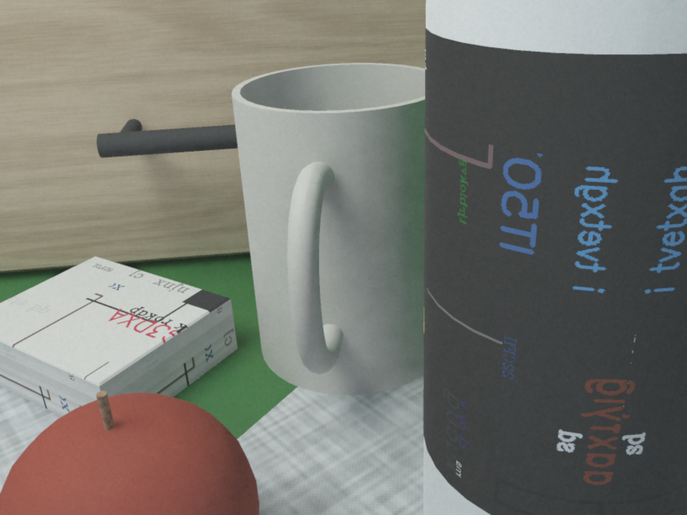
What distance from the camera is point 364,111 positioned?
22.9cm

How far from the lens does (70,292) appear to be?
31.0cm

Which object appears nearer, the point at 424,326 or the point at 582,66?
the point at 582,66

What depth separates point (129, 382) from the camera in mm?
260

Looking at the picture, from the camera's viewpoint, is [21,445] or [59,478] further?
[21,445]

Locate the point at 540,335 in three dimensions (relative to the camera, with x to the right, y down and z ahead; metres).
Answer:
(0.040, 0.016, 0.142)

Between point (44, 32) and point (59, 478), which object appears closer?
point (59, 478)

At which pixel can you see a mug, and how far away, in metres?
(353, 225), 0.247 metres

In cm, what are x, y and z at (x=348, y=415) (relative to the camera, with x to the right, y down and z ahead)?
(0.2, 6.0, 26.9)

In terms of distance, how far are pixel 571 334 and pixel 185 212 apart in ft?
0.884

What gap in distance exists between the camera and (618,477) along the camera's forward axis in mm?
153

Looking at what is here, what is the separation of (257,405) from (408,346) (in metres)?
0.064

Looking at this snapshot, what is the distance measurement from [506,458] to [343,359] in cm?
11.8

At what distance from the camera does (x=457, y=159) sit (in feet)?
0.465

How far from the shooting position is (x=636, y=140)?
0.120 m

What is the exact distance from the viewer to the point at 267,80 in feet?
0.941

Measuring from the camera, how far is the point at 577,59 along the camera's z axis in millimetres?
117

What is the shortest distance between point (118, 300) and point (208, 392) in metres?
0.058
